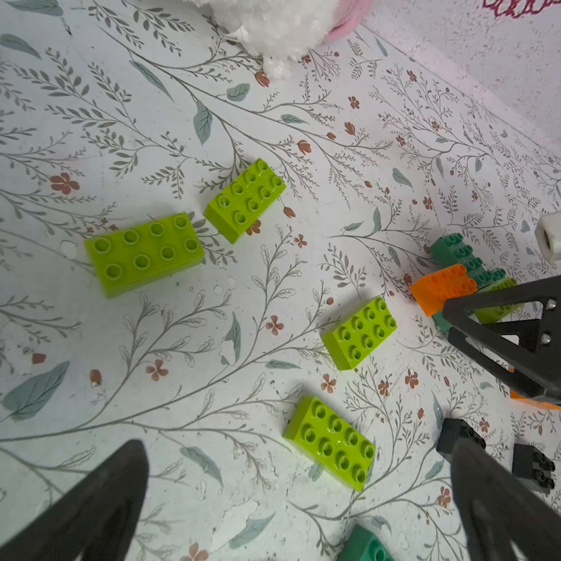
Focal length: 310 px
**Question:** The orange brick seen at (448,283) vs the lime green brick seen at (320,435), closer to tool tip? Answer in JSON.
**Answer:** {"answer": "lime green brick"}

